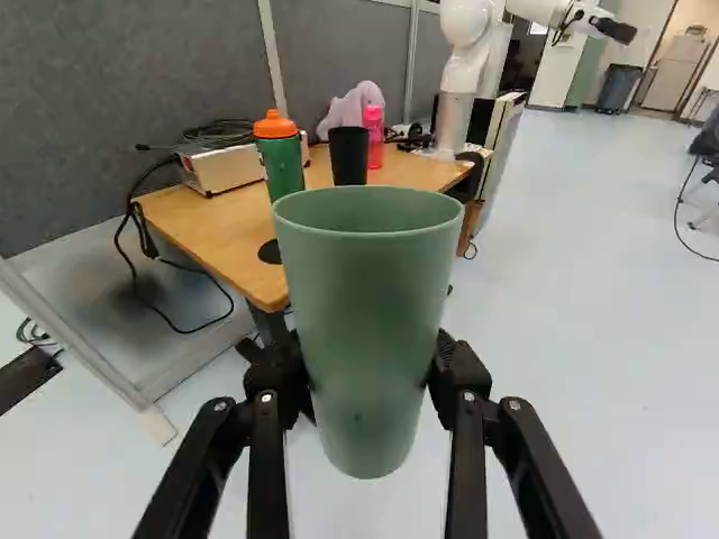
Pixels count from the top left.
Find the distance between the point at (458, 19) and the camera. Give it in metres. Number only.
0.705
Give the pixel coordinates of the lilac plush.
(351, 109)
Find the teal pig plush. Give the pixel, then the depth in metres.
teal pig plush not visible
